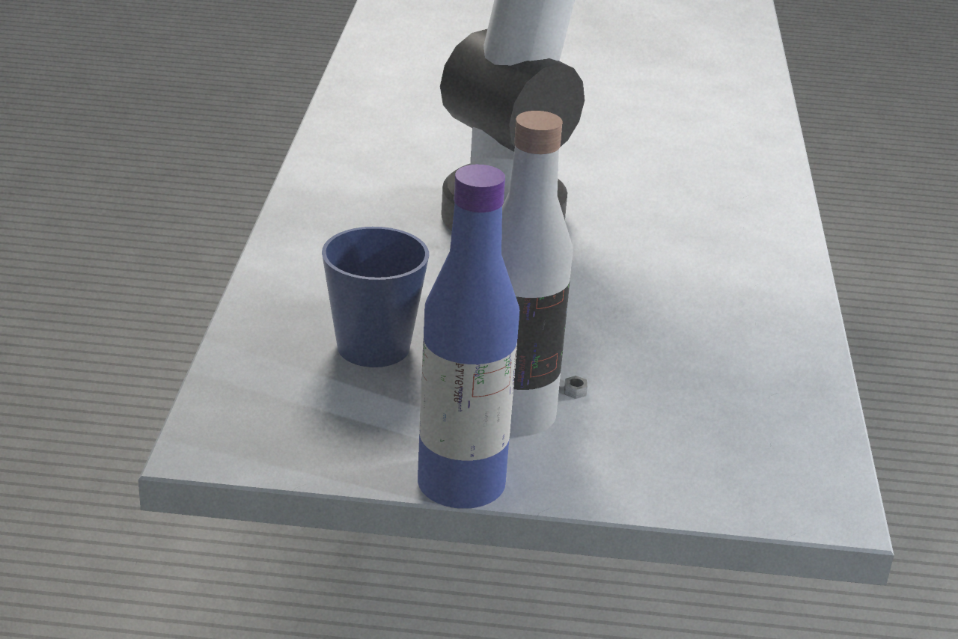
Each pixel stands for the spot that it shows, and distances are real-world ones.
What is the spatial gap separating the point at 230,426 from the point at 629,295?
363 mm

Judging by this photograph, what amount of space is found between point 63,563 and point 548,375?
1.060 meters

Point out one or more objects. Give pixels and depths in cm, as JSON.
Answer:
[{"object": "cup", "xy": [374, 302], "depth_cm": 109.7}]

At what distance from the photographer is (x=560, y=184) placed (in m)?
1.335

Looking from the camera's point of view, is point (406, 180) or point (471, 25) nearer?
point (406, 180)

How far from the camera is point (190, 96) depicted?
3.129m

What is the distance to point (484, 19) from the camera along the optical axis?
1.764 metres

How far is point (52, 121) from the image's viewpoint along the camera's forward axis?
9.810 ft

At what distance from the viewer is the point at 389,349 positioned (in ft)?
3.708

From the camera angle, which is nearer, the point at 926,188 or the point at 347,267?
the point at 347,267

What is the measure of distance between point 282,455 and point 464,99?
37.8cm

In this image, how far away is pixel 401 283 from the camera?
109.4 centimetres

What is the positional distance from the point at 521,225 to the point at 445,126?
0.532m

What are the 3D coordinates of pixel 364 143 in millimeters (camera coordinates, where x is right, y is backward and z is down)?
(-111, -1465, -171)

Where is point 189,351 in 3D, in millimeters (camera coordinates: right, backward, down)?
(-445, -2328, 49)

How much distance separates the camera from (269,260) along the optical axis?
126.5cm

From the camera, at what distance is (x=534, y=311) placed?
101.9cm
